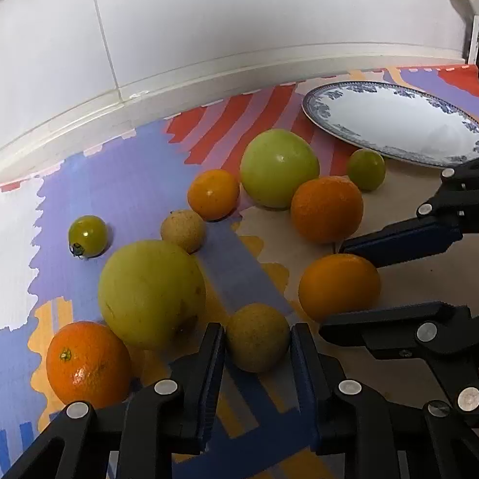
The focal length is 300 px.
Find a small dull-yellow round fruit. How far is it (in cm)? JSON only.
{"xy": [256, 330], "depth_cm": 11.2}
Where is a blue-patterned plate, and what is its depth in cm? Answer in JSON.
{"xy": [399, 122], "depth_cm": 27.3}
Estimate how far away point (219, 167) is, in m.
0.234
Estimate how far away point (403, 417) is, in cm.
6.6
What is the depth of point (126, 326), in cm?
10.7
